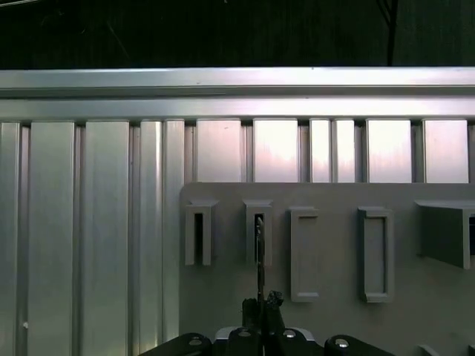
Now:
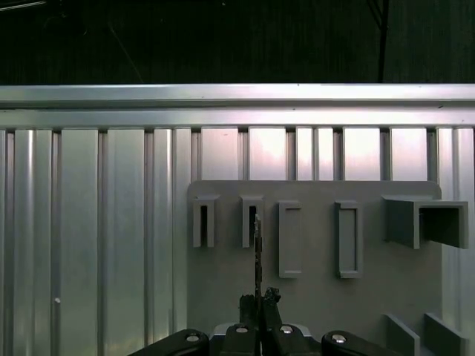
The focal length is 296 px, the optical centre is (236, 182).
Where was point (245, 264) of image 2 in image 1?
[249, 284]
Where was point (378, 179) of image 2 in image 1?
[410, 181]
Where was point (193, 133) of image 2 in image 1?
[187, 127]
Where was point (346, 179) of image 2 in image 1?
[370, 181]
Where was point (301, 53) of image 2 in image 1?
[306, 52]
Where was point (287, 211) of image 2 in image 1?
[300, 220]
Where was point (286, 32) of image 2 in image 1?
[290, 30]
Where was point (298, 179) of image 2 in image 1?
[313, 181]
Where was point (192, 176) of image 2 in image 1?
[186, 178]
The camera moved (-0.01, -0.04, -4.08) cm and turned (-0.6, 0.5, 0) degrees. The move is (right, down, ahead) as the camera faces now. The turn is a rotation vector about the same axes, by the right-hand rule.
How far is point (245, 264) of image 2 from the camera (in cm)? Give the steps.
Same point in image 1: (249, 284)
Lens distortion: small
Without the rotation = (249, 284) rotated by (0.6, -0.5, 0) degrees = (246, 281)
Disparity in y = 281 − 264 = 17 px
Pixels from centre = 281 − 182 = 99 px
Depth = (focal length × move down − pixels from centre × move ahead) ÷ disparity = (296 × (-0.04) − 99 × (-4.08)) ÷ 17 = (-11.84 − (-403.92)) ÷ 17 = 392.08 ÷ 17 = 23.1 cm
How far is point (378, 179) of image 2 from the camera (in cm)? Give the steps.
Same point in image 1: (410, 181)
Lens distortion: small
Without the rotation = (410, 181) rotated by (0.6, -0.5, 0) degrees = (407, 178)
Disparity in x = 407 − 378 = 29 px
Pixels from centre = 407 − 236 = 171 px
Depth = (focal length × move right − pixels from centre × move ahead) ÷ disparity = (296 × (-0.01) − 171 × (-4.08)) ÷ 29 = (-2.96 − (-697.68)) ÷ 29 = 694.72 ÷ 29 = 24.0 cm
